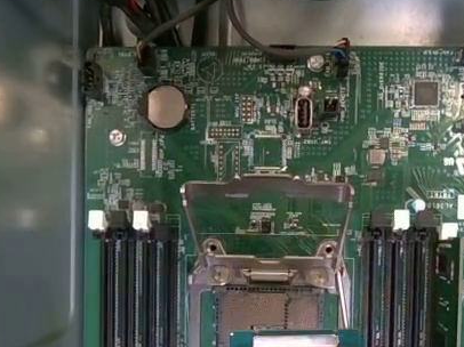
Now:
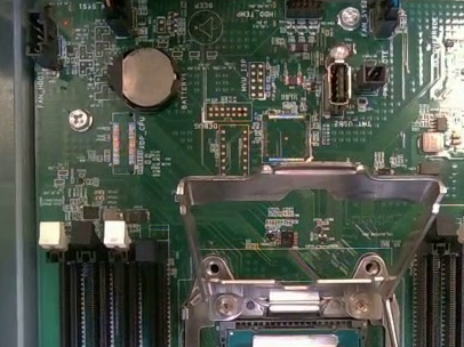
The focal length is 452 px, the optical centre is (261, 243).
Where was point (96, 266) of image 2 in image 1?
[126, 243]
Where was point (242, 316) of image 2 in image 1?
[231, 283]
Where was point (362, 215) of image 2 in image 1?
[323, 210]
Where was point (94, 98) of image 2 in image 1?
[127, 121]
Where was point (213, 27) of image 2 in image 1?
[215, 70]
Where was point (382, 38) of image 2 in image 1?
[340, 78]
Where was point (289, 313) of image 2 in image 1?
[266, 281]
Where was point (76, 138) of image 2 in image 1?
[114, 150]
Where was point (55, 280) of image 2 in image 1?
[97, 252]
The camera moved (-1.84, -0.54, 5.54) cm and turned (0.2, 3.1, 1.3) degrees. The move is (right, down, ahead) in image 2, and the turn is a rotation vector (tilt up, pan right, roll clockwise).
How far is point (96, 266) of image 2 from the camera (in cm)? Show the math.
Match in image 1: (126, 243)
Lens distortion: small
Corrected for the turn = (126, 243) rotated by (-0.2, -3.1, -1.3) degrees = (99, 248)
Shift in y = 248 - 266 = -18 px
Pixels from centre = 248 - 243 = 5 px
Depth = (focal length · move down - pixels from centre · move ahead) / shift = (452 · (-0.54) - 5 · 5.54) / (-18) = (-244.08 - 27.7) / (-18) = -271.78 / (-18) = 15.1 cm
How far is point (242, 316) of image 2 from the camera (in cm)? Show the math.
Match in image 1: (231, 283)
Lens distortion: small
Corrected for the turn = (231, 283) rotated by (-0.2, -3.1, -1.3) degrees = (207, 286)
Shift in x = 207 - 242 = -35 px
Pixels from centre = 207 - 261 = -54 px
Depth = (focal length · move right - pixels from centre · move ahead) / shift = (452 · (-1.84) - (-54) · 5.54) / (-35) = (-831.68 - (-299.16)) / (-35) = -532.52 / (-35) = 15.2 cm
